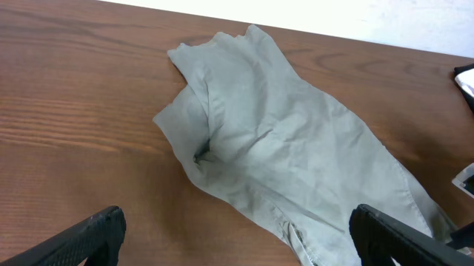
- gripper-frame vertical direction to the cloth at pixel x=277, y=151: down
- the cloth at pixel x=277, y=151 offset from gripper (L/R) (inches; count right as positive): 2.3
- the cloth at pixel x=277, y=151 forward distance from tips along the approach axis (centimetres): 25.4
